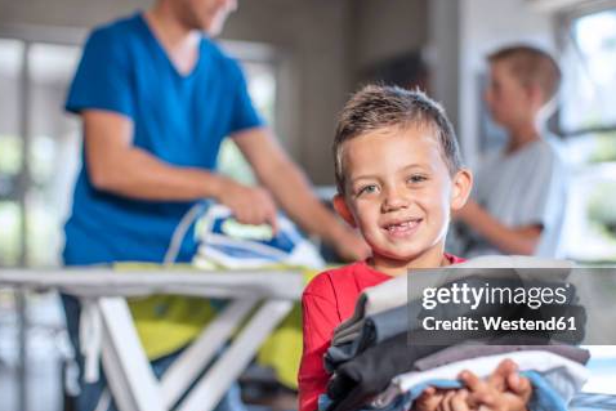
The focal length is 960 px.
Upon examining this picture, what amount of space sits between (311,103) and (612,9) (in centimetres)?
220

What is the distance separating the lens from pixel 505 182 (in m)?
2.25

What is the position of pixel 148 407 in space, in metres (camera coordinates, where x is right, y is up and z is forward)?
(-0.28, -0.35, 1.66)

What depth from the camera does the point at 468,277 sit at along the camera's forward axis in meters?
0.86

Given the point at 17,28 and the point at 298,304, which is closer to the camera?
the point at 298,304

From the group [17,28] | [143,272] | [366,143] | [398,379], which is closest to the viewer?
[398,379]

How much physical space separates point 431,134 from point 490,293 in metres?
0.22

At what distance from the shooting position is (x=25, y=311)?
5137 mm

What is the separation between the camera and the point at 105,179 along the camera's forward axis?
1714mm

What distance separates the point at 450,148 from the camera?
104 centimetres

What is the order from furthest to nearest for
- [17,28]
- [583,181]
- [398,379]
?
[17,28], [583,181], [398,379]

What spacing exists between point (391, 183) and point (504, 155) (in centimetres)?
145

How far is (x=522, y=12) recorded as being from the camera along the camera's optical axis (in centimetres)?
410

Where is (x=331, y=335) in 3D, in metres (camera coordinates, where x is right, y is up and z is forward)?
(0.02, -0.13, 0.97)

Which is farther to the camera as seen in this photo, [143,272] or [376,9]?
[376,9]

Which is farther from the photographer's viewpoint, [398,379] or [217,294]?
[217,294]

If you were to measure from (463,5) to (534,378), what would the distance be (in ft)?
11.4

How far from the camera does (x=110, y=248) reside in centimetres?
180

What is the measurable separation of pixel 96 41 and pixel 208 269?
508 mm

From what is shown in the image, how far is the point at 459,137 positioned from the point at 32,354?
259 cm

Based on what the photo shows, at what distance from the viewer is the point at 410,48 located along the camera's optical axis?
510 centimetres

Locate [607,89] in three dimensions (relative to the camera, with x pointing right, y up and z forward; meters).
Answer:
(1.22, 0.47, 3.85)

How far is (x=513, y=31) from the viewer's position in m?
4.11
